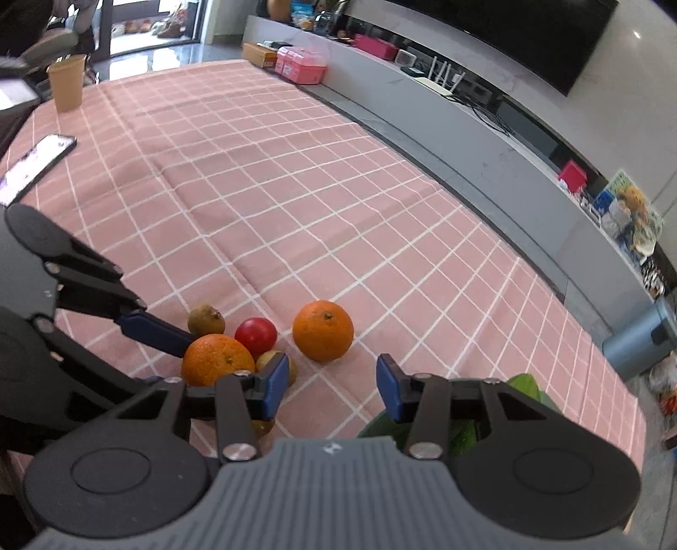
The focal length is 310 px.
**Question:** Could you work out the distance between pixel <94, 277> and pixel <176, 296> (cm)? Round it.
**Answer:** 9

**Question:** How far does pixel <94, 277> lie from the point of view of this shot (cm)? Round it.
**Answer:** 13

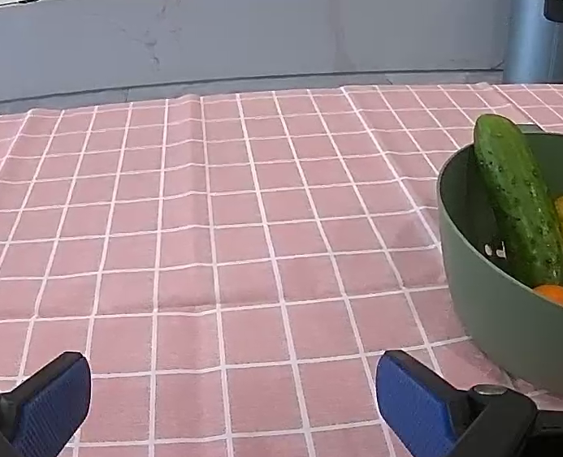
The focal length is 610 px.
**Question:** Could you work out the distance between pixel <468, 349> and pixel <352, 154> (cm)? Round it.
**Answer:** 24

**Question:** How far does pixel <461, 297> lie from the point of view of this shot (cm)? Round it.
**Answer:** 30

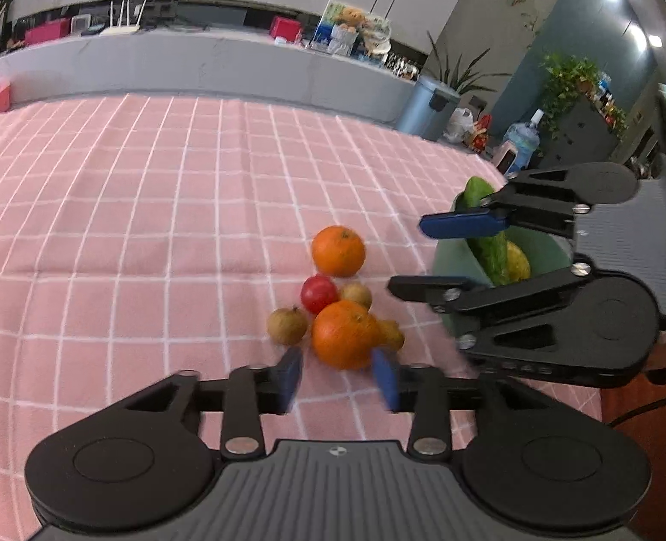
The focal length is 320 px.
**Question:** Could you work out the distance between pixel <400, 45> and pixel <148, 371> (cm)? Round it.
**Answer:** 206

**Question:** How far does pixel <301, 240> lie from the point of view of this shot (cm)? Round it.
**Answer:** 27

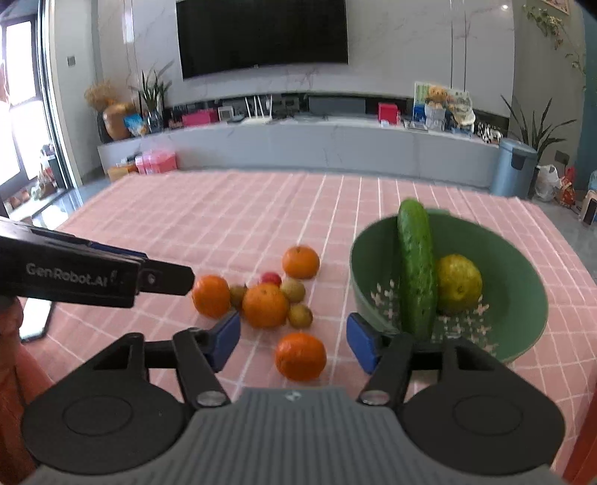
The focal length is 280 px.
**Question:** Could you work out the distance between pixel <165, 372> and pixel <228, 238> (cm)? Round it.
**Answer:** 23

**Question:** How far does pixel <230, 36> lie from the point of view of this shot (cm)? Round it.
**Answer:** 142

